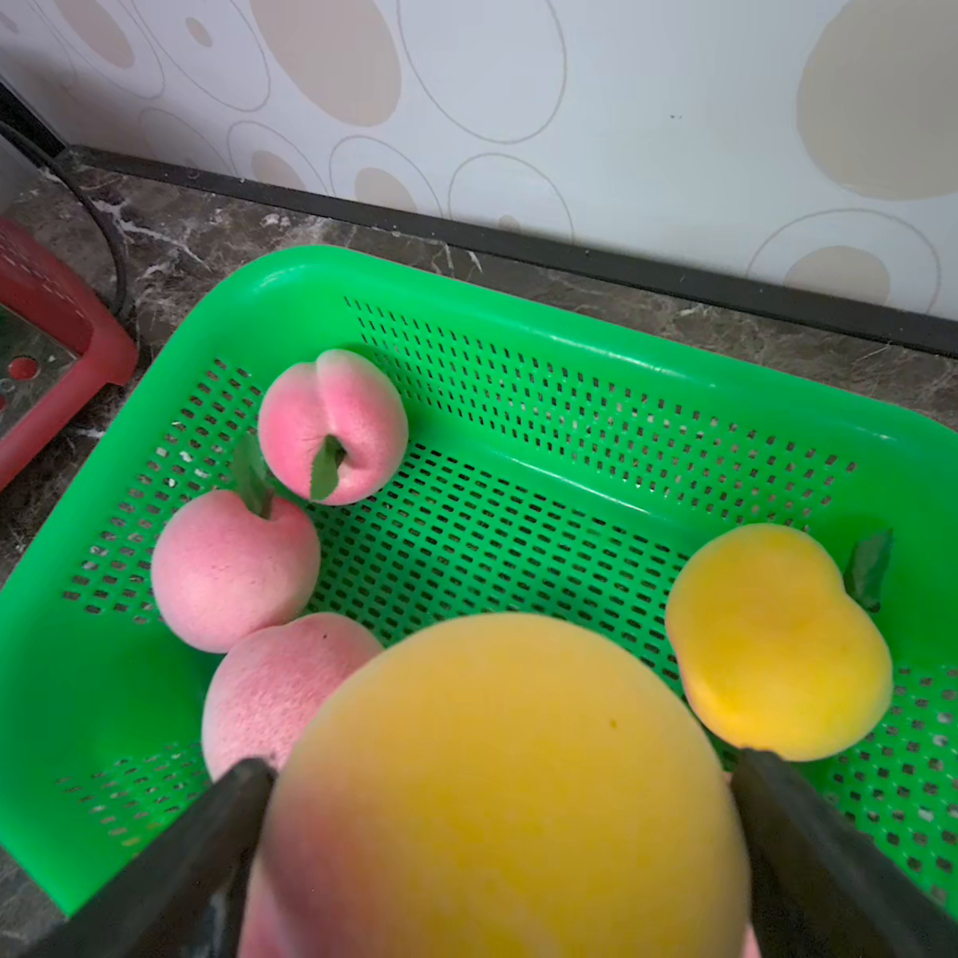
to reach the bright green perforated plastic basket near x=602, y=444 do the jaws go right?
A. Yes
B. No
A. Yes
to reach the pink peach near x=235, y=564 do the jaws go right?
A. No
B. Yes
A. No
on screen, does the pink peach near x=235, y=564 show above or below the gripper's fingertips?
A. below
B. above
B. above
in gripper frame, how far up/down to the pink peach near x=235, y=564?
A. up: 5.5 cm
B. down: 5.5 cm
B. down: 5.5 cm
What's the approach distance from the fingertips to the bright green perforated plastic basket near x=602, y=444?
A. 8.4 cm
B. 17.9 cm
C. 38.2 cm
B. 17.9 cm
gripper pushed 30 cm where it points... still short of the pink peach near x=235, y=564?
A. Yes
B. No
B. No
